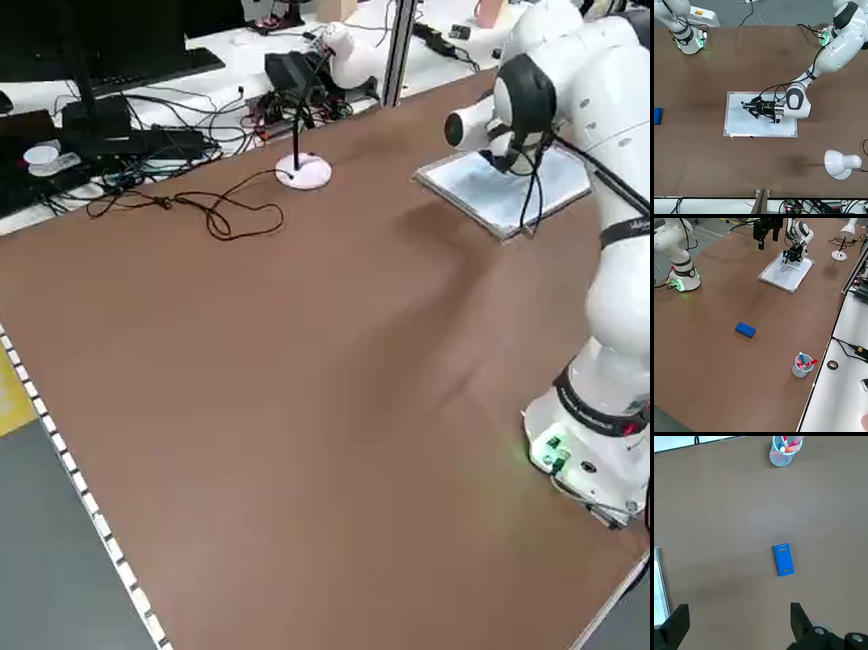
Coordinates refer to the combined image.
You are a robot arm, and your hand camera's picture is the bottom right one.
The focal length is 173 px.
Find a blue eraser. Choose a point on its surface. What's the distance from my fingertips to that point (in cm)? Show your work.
Where the fingertips would meet: pixel (741, 604), depth ≈ 15.6 cm
Blue eraser: pixel (783, 559), depth ≈ 59.8 cm
Forward = object depth - fingertip depth = 59.8 - 15.6 = 44.2 cm
Right of the fingertips ≈ 12.1 cm
Down from the fingertips ≈ 0.1 cm
Straight-line distance = sqrt(forward^2 + right^2 + down^2) = sqrt(44.2^2 + 12.1^2 + 0.1^2) = 45.8 cm
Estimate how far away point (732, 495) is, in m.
0.615
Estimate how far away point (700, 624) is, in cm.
63.8
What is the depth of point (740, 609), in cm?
63.6
